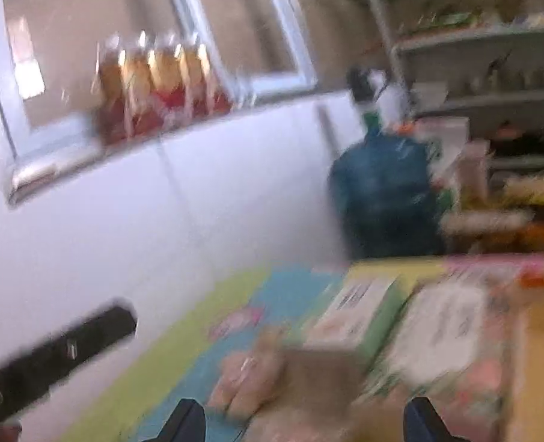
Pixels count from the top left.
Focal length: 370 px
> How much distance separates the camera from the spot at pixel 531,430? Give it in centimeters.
15.6
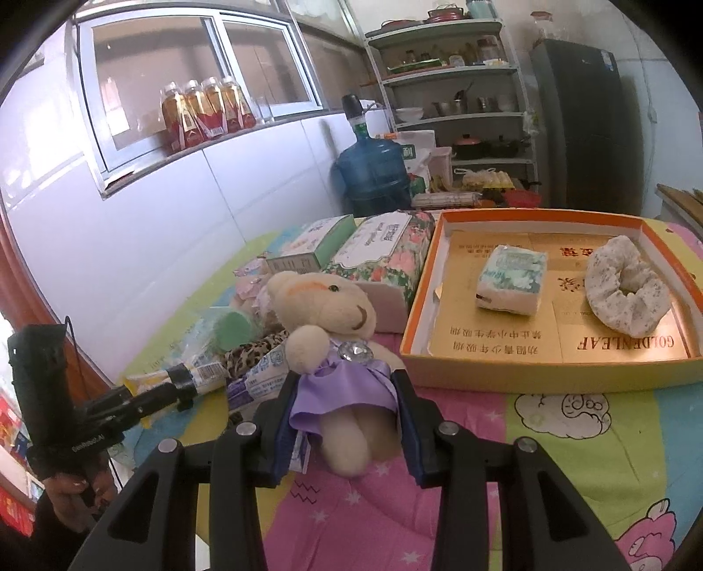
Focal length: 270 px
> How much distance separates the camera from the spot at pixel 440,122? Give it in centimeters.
159.4
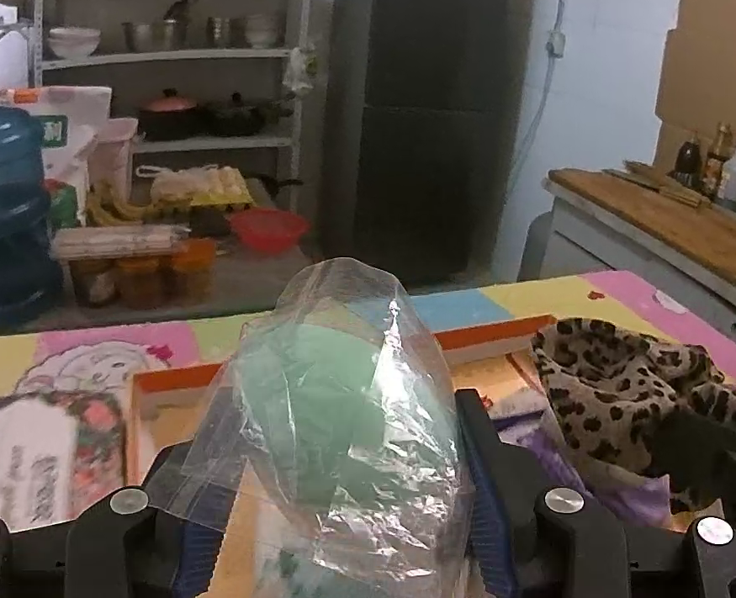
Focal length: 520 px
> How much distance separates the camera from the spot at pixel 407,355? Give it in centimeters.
11.5
